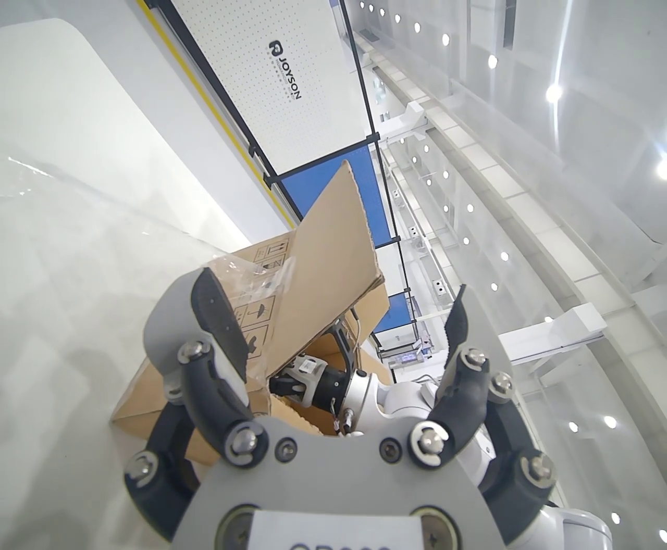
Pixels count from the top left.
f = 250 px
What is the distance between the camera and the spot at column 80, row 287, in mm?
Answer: 217
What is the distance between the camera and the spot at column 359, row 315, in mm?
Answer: 502
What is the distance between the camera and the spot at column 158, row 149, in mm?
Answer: 361
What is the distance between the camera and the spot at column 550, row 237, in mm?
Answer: 5456
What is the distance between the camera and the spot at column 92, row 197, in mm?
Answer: 248
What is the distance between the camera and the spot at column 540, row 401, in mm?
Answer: 6047
